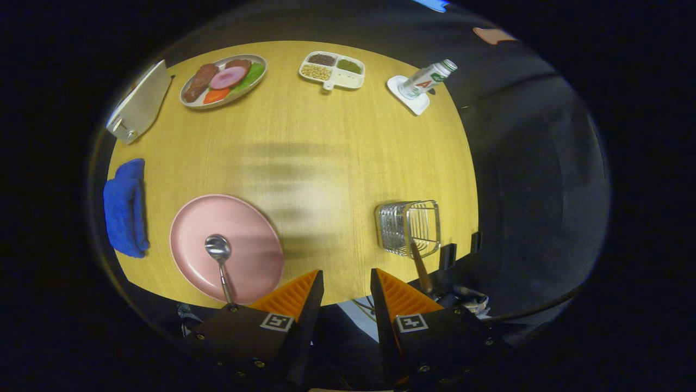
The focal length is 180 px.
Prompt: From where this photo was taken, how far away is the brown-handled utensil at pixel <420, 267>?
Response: approximately 0.233 metres

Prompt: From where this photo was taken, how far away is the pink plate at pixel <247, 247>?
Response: approximately 0.242 metres

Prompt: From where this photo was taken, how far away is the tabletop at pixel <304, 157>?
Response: approximately 0.298 metres

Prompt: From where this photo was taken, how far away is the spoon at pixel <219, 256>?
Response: approximately 0.214 metres

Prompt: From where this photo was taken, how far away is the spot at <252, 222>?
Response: approximately 0.242 metres

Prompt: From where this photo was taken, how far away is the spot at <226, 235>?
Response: approximately 0.228 metres

